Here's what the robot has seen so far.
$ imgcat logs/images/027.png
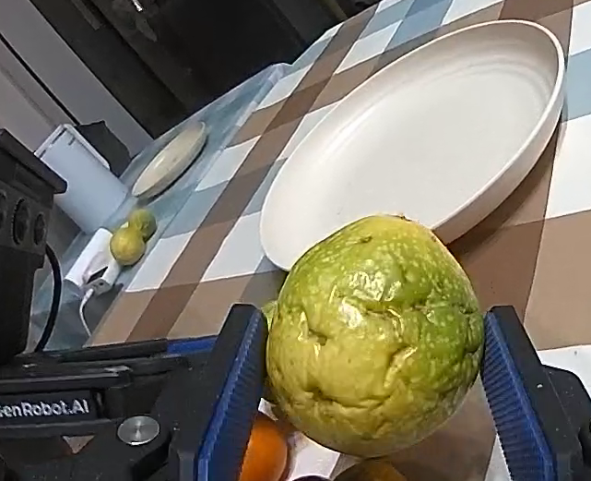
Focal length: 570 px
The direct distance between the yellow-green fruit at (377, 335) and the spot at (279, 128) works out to 0.456m.
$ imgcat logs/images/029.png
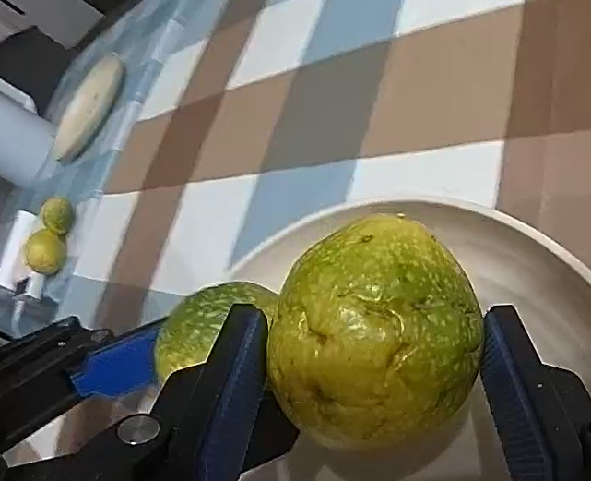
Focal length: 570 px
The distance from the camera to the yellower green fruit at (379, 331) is 0.106m.
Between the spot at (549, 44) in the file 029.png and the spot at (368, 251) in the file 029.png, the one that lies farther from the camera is the spot at (549, 44) in the file 029.png.
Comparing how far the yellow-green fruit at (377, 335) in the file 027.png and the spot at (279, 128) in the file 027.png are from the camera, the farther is the spot at (279, 128) in the file 027.png.
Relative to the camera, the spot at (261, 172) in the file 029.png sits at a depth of 0.276m.
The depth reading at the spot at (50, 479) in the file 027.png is 0.075m.
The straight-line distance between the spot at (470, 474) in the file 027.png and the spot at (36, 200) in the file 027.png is 0.208m.
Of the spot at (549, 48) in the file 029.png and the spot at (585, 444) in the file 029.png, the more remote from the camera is the spot at (549, 48) in the file 029.png.
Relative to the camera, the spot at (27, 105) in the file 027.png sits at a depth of 3.328m.
